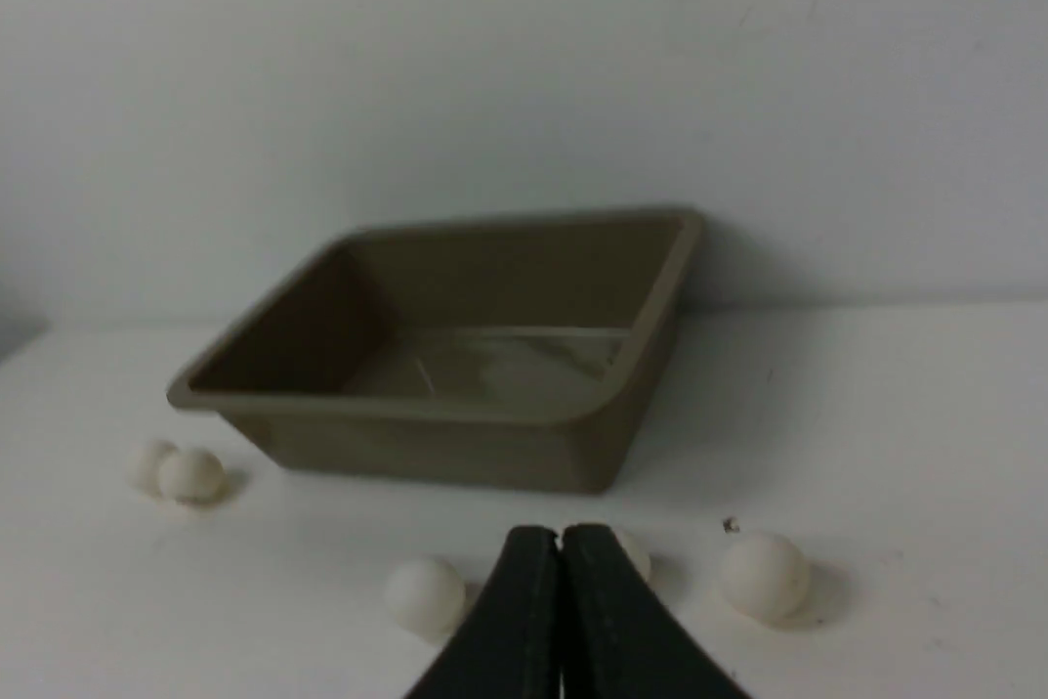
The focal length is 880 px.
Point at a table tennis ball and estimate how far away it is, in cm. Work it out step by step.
Pixel: (767, 573)
Opposite edges: (733, 607), (794, 546)
Size in the image = sqrt((794 - 733)**2 + (607 - 546)**2) = 86 px
Physical size ~ 3.8 cm
Depth = focal length * physical size / size in the image = 880 * 3.8 / 86 = 38.9 cm
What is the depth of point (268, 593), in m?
0.509
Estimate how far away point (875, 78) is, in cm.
49.3
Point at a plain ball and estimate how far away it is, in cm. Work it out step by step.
Pixel: (188, 477)
Opposite edges: (191, 449), (191, 502)
Size in the image = 502 - 449 = 53 px
Physical size ~ 3.5 cm
Depth = focal length * physical size / size in the image = 880 * 3.5 / 53 = 58.1 cm
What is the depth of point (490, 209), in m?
0.638
